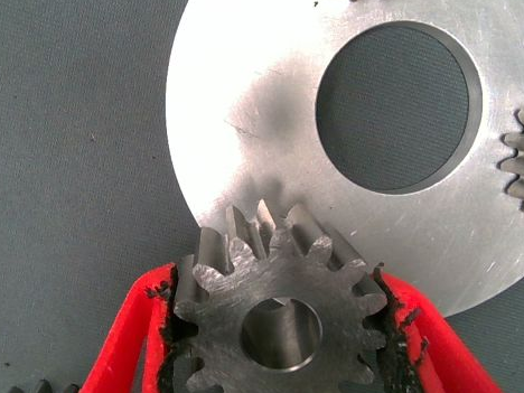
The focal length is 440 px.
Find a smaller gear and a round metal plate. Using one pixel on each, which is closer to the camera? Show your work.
Smaller gear: pixel (281, 296), depth ≈ 8.0 cm
Round metal plate: pixel (261, 34), depth ≈ 12.4 cm
Comparison: 8.0 < 12.4
Closer to the camera: smaller gear
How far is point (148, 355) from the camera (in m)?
0.070
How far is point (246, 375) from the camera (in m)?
0.083
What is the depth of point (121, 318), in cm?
7.5
